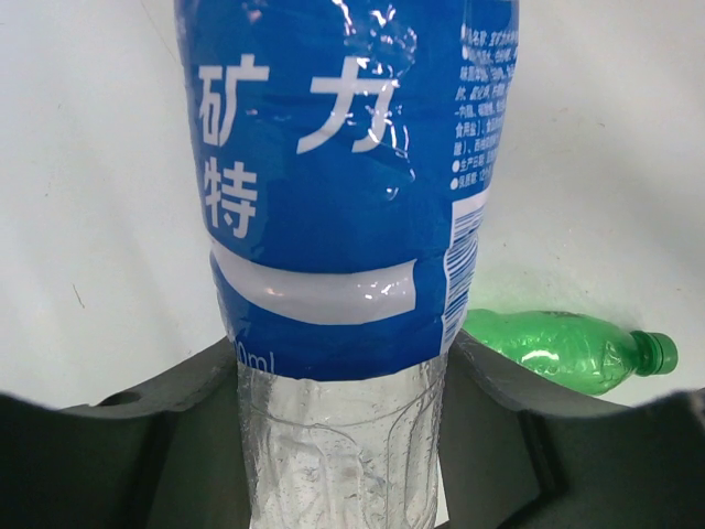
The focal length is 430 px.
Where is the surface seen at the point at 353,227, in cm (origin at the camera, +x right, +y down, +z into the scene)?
(-0.1, -0.7, 7.3)

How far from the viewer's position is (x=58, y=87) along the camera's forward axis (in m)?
0.432

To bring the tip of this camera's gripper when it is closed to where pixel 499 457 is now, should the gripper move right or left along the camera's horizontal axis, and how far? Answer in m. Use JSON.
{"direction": "right", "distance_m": 0.026}

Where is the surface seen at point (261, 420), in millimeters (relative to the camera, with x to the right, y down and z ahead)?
(-22, 35, 100)

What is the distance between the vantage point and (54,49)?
0.438 metres

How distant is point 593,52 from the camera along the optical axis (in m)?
0.358

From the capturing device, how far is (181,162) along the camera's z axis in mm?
402

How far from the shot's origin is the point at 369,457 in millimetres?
100

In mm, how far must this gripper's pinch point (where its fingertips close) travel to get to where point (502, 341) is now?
173

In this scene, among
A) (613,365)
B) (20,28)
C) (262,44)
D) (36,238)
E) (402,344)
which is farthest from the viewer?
(20,28)

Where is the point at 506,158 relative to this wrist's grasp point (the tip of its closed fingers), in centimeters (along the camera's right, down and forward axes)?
(12.7, -10.9, 20.9)

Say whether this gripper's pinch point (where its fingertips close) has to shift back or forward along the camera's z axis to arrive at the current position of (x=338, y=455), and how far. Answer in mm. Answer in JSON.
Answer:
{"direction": "back", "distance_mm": 51}

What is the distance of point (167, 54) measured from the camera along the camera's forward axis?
418mm

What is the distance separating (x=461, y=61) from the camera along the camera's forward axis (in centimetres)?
7.0

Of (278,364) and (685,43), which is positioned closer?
(278,364)

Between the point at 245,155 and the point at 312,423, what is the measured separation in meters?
0.059

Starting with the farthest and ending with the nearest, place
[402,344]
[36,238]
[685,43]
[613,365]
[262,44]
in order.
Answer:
[36,238], [685,43], [613,365], [402,344], [262,44]

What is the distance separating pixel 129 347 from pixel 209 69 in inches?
15.06

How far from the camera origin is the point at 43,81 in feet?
1.428

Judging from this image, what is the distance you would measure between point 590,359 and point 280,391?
0.256 metres

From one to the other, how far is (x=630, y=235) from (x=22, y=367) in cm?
54.7

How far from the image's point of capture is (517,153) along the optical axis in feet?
1.174

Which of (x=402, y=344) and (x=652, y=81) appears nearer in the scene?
(x=402, y=344)

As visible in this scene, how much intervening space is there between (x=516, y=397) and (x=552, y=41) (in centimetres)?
38.7

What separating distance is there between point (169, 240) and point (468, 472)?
0.367 metres

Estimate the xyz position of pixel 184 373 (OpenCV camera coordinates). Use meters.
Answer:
(-0.037, 0.022, 0.092)

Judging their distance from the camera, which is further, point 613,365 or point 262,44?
point 613,365
